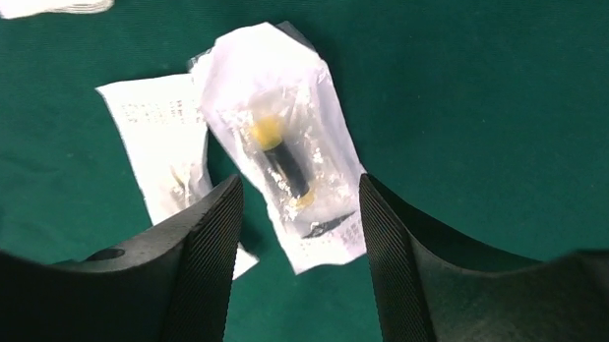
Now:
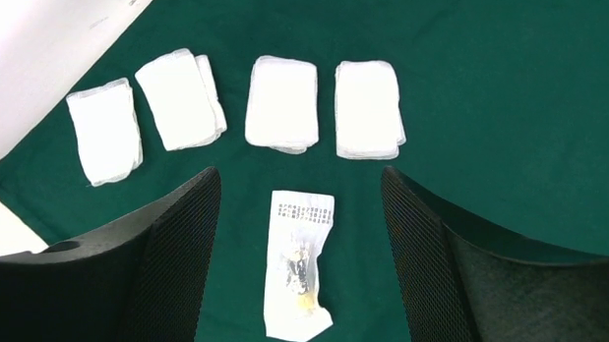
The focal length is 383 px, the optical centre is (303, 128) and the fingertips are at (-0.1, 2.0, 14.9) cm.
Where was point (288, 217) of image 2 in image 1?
[144, 123]
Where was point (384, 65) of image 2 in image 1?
out of view
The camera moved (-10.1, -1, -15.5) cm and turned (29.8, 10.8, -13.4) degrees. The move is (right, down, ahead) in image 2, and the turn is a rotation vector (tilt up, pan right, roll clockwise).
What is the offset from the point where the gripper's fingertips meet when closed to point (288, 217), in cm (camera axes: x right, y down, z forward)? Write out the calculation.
In image 1: (144, 123)
Lens distortion: small
With the camera's turn undone = (144, 123) rotated by (-29.8, -10.8, 13.4) degrees = (4, 292)
Parallax in x = 4 - 288 = -284 px
Pixels from centre = 4 - 303 = -299 px
Depth = (focal length · move right - pixels from centre · move ahead) / parallax = (383 · (-10.1) - (-299) · (-15.5)) / (-284) = (-3868.3 - 4634.5) / (-284) = -8502.8 / (-284) = 29.9 cm
Right of the camera = (x - centre x) · depth / focal length = (288 - 303) · 29.9 / 383 = -1.2 cm
Down from the camera = (y - centre y) · depth / focal length = (217 - 128) · 29.9 / 383 = 6.9 cm
Offset = (right, down, depth) - fingertips = (-1.2, 6.9, 29.9) - (-0.1, 2.0, 14.9) = (-1.1, 4.9, 15.0) cm
Is that point where the fingertips would close? no
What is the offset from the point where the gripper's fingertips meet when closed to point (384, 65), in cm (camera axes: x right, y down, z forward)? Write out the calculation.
In image 1: out of view, so can't triangulate
Depth ≈ 30.2 cm
Right of the camera = (x - centre x) · depth / focal length = (384 - 303) · 30.2 / 383 = 6.4 cm
Down from the camera = (y - centre y) · depth / focal length = (65 - 128) · 30.2 / 383 = -5.0 cm
Offset = (right, down, depth) - fingertips = (6.4, -5.0, 30.2) - (-0.1, 2.0, 14.9) = (6.5, -7.0, 15.3) cm
Is that point where the fingertips would close? no
